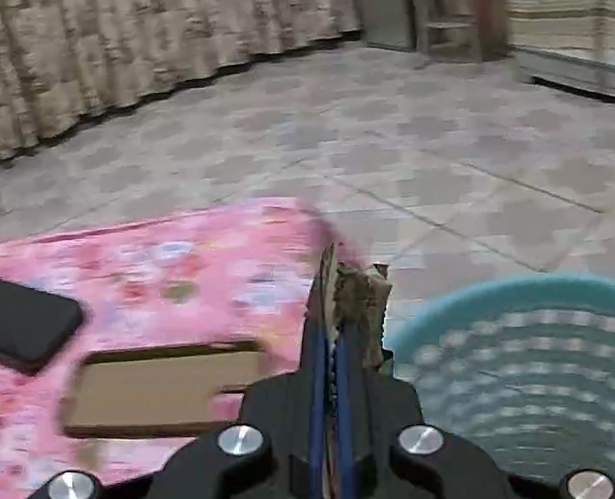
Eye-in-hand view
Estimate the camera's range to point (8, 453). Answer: Approximately 31.8 centimetres.
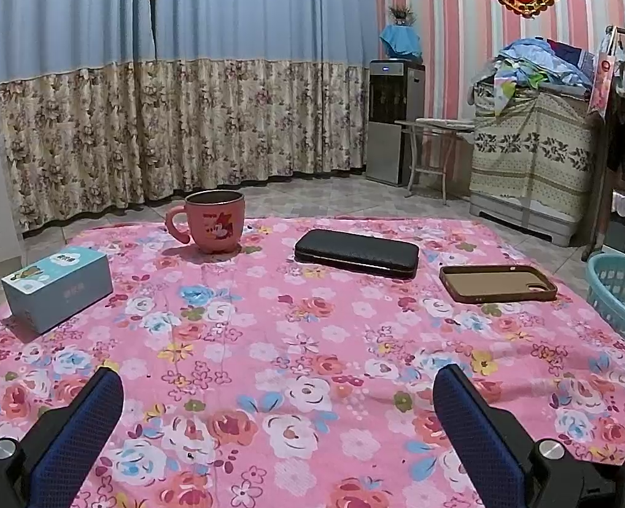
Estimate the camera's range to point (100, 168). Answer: Approximately 202.8 centimetres.
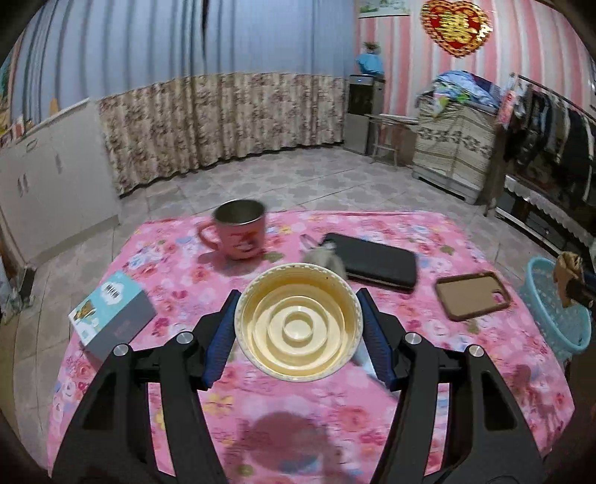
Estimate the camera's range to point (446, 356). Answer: Approximately 6.0 centimetres.
